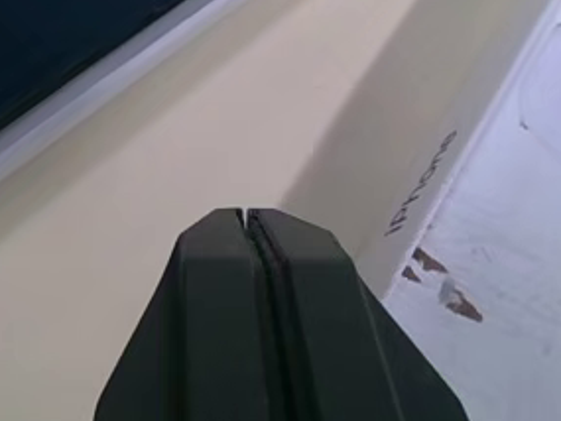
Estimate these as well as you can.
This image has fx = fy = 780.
Q: is the point at x=241, y=185 further away than 8.2 cm from cam
A: yes
Q: Which is further off, the point at x=317, y=404 or the point at x=205, y=134? Tell me briefly.
A: The point at x=205, y=134 lies farther out.
Q: What's the depth to the point at x=512, y=26 (cm)? Tell me briefly.
A: Looks like 20.1 cm.
Q: From the camera, how far is the point at x=363, y=170 (cm)? Tell me briefly.
A: Somewhere near 17.8 cm.
Q: In this picture, how far from the camera is the point at x=451, y=181 (cm)? Tell me briefly.
A: Roughly 17.3 cm from the viewpoint.
Q: Depth to the point at x=465, y=126, please. Give it in cm. Tell me briefly.
A: 18.3 cm from the camera.
Q: I'm wondering how far the point at x=451, y=181 is from the point at x=465, y=126. Give it in cm. Tell me briefly.
A: Approximately 1.7 cm.
